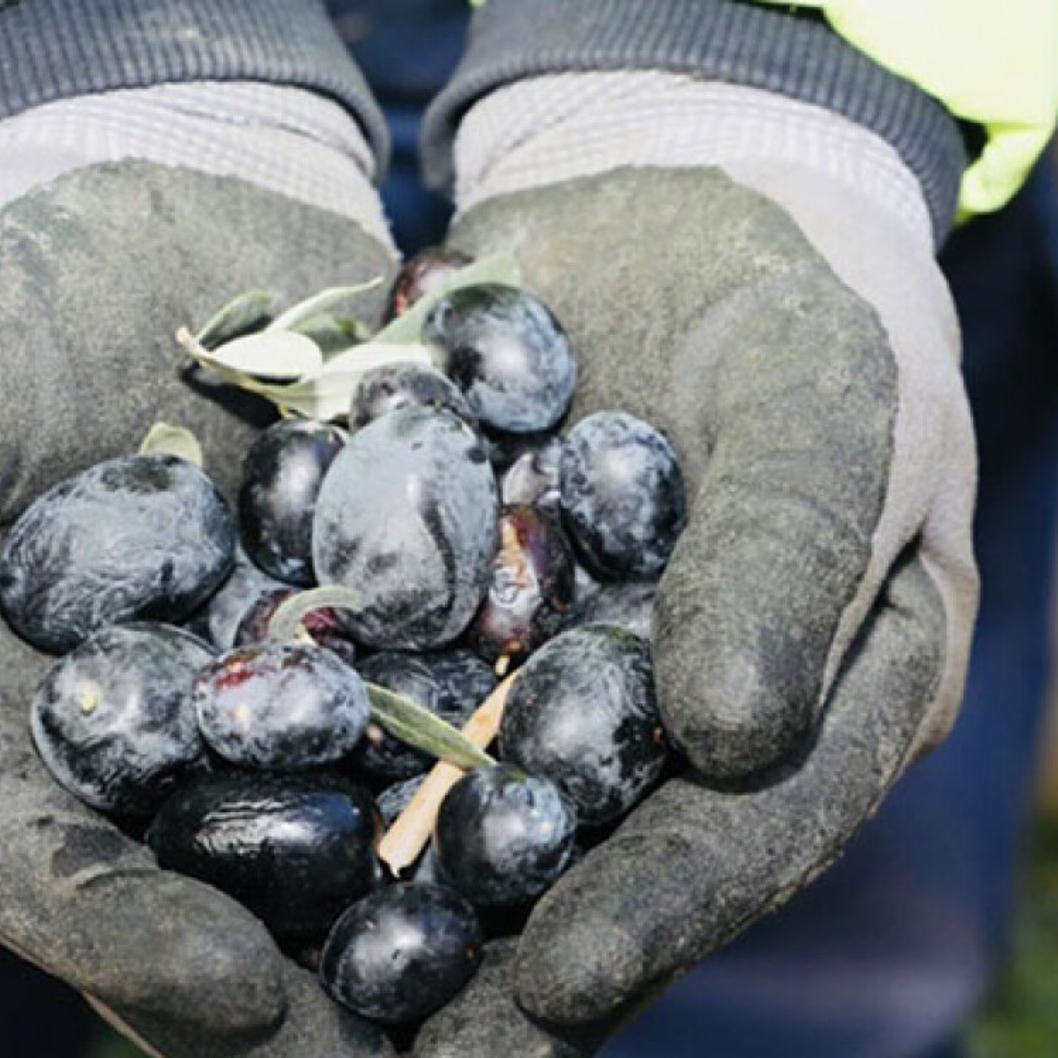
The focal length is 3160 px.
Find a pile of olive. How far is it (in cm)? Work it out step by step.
Pixel: (369, 644)
Opposite edges: (157, 856), (613, 411)
Apparent size = sqrt((613 - 157)**2 + (856 - 411)**2) = 637 px
Physical size ~ 9.6 cm
Depth = focal length * physical size / apparent size = 3160 * 9.6 / 637 = 47.6 cm
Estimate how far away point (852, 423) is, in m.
0.47
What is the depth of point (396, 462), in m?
0.48
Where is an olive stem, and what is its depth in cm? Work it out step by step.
Pixel: (438, 787)
Opposite edges: (387, 865), (513, 675)
Apparent size = sqrt((513 - 387)**2 + (865 - 675)**2) = 228 px
Physical size ~ 3.4 cm
Depth = focal length * physical size / apparent size = 3160 * 3.4 / 228 = 47.1 cm
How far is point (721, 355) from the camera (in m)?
0.50
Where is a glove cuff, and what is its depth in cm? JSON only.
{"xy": [115, 133], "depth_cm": 52.6}
